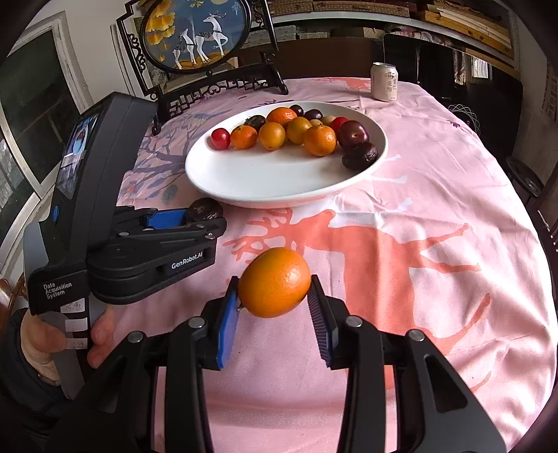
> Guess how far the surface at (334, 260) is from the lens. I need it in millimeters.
166
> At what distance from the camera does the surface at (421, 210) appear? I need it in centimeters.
17.5
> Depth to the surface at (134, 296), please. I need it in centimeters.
8.3
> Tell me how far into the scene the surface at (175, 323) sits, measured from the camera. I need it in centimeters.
15.1
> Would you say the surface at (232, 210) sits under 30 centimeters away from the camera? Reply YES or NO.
YES
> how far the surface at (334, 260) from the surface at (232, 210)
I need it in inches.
4.7
